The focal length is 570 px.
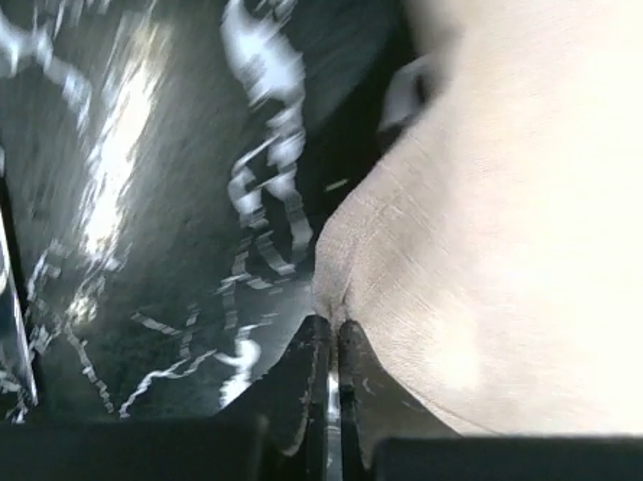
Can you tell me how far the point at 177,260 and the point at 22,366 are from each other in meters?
0.066

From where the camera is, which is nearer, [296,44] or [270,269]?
[296,44]

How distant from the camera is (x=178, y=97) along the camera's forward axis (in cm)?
17.3

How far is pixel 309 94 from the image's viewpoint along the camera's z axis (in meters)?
0.175

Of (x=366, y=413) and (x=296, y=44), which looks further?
(x=296, y=44)

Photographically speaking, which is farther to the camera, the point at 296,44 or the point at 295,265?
the point at 295,265

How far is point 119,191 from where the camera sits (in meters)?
0.180

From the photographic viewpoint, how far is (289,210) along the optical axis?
18.5cm

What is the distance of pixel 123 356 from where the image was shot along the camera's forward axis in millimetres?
196

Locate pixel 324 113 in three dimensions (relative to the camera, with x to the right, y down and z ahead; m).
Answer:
(0.001, -0.039, 0.178)

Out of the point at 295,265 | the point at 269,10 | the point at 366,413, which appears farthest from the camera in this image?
the point at 295,265

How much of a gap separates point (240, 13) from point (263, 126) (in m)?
0.033

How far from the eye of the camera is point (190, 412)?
0.671 feet

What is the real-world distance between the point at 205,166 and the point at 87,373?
0.278 ft

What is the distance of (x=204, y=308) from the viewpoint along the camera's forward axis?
19.3 cm

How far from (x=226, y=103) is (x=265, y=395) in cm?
10.8

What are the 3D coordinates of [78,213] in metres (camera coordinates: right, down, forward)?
(-0.076, -0.009, 0.181)

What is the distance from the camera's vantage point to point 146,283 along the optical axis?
7.46 inches

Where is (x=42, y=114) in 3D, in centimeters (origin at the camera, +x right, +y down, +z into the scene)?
(-8.3, -3.7, 17.2)

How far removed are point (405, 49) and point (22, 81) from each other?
114 mm

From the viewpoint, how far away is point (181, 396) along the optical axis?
0.203m

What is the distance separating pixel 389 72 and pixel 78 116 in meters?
0.095

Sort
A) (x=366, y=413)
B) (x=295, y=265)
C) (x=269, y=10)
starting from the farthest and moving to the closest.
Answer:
(x=295, y=265) → (x=269, y=10) → (x=366, y=413)
